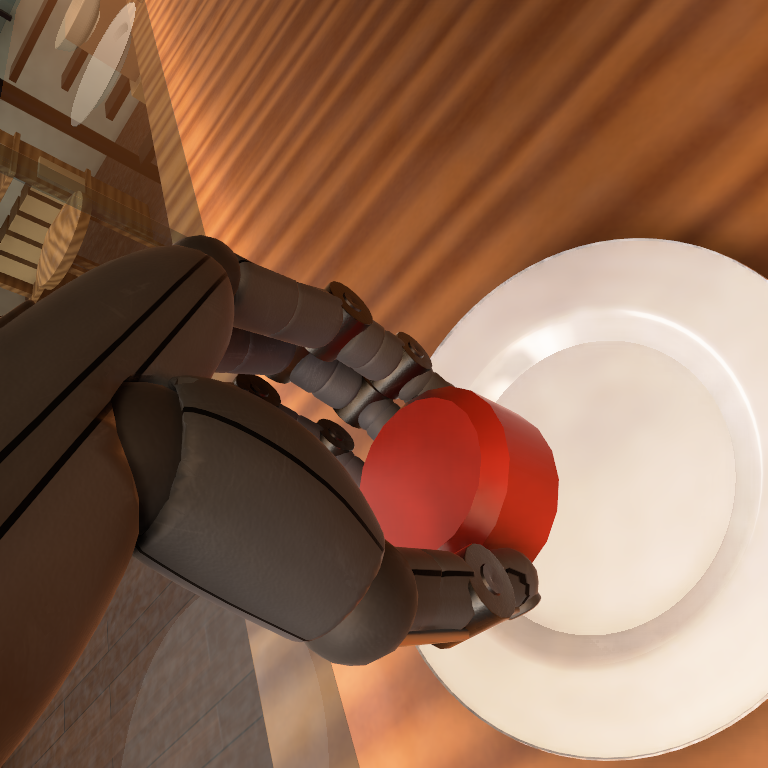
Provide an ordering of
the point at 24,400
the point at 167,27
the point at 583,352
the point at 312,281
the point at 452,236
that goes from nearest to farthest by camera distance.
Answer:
1. the point at 24,400
2. the point at 583,352
3. the point at 452,236
4. the point at 312,281
5. the point at 167,27

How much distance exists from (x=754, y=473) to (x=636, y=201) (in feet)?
0.50

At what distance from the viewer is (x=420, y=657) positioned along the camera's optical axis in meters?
0.34

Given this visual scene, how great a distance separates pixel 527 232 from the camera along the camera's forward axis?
0.38 metres

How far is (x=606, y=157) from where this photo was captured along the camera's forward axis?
1.173 feet

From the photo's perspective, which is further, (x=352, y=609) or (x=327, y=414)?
(x=327, y=414)

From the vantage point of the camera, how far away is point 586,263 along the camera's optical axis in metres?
0.32

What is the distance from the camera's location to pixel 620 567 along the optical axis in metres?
0.28

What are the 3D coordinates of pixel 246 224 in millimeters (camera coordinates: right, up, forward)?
(-133, 154, 654)

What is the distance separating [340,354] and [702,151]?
0.25 m

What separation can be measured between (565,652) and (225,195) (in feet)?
1.93

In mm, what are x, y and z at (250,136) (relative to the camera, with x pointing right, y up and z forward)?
(-141, 262, 715)

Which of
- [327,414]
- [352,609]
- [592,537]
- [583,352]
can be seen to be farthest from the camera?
[327,414]

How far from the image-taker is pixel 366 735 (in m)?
0.35

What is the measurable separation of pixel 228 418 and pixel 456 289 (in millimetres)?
340

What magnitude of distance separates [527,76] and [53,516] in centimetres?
43.2

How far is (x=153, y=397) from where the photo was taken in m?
0.08

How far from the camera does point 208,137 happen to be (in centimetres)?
80.7

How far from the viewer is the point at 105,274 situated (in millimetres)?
96

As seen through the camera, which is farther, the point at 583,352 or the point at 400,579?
the point at 583,352

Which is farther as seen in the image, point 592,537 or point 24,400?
point 592,537

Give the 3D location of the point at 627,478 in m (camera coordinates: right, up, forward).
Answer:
(0.104, -0.040, 0.288)

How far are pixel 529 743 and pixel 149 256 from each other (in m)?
0.25
